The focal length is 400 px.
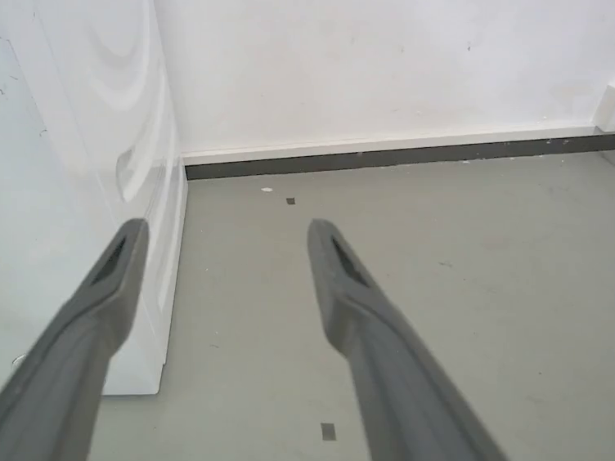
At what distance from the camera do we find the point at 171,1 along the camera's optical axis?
0.637m

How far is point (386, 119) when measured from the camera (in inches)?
33.76

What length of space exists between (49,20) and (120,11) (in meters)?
0.213

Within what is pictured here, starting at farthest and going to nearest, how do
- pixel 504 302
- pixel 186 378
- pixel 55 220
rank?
1. pixel 504 302
2. pixel 186 378
3. pixel 55 220

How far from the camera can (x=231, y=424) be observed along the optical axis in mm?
522

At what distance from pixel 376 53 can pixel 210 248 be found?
47.3cm

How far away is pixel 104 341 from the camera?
0.243ft

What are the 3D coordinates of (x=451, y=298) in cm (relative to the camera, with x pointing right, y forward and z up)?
(21.7, 69.2, -10.5)

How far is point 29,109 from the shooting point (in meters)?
0.227

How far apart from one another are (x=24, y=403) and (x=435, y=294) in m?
0.689

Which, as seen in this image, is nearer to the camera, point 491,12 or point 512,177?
point 491,12

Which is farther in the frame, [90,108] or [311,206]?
[311,206]

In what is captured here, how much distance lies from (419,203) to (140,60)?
0.587 m

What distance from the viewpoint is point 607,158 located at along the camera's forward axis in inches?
38.54

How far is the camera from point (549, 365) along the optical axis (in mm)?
618

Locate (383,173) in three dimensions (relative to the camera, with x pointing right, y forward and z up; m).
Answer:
(0.157, 0.922, 0.125)

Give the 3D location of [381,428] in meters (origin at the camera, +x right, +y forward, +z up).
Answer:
(0.012, 0.074, -0.034)

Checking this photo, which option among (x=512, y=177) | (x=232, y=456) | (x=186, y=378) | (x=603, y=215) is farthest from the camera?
(x=512, y=177)

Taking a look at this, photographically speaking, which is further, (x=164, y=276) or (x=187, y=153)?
(x=187, y=153)

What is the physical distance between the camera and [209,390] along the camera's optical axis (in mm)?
552

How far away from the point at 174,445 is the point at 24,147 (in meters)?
0.416

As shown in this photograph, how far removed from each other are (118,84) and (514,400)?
622 millimetres

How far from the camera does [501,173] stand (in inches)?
36.54
